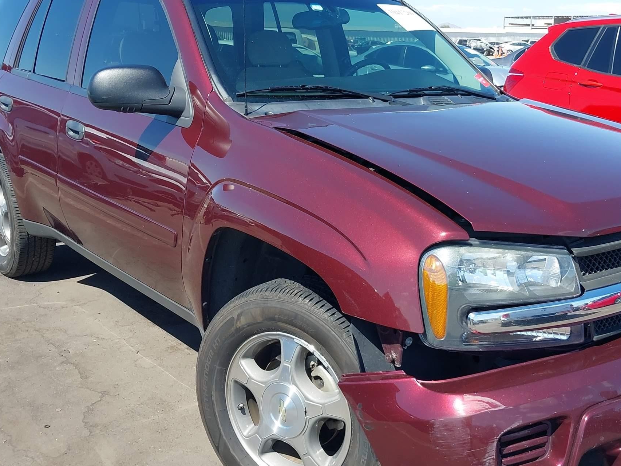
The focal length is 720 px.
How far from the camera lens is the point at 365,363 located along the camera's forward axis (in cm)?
212

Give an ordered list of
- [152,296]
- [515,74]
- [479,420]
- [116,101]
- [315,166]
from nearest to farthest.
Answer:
[479,420], [315,166], [116,101], [152,296], [515,74]

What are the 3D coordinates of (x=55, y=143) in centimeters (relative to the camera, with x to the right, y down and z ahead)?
(-131, -46, 379)

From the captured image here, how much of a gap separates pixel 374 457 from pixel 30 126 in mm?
2866

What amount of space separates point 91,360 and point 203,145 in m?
1.62

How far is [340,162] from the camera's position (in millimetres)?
2274

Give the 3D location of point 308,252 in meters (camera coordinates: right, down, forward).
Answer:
(0.00, 0.06, 2.22)

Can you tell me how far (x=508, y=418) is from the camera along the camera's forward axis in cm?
185

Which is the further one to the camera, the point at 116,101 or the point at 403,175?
the point at 116,101

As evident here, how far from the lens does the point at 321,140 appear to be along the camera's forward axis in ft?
7.92

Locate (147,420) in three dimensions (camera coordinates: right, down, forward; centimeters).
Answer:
(-71, 82, 327)

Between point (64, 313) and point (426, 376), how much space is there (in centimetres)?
296

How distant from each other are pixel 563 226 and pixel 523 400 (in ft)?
1.61

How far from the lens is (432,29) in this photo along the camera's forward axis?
12.6 feet

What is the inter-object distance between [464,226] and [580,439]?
63 centimetres

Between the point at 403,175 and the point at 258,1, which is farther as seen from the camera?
the point at 258,1

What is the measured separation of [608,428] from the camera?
1.90m

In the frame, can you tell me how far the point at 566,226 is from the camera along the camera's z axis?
1982mm

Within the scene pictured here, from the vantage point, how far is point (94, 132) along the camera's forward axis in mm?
3430

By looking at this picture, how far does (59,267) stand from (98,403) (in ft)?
6.96

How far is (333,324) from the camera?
85.6 inches

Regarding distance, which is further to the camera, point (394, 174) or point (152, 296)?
point (152, 296)

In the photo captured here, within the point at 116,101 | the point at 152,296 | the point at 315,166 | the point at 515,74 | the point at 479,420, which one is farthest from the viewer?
the point at 515,74
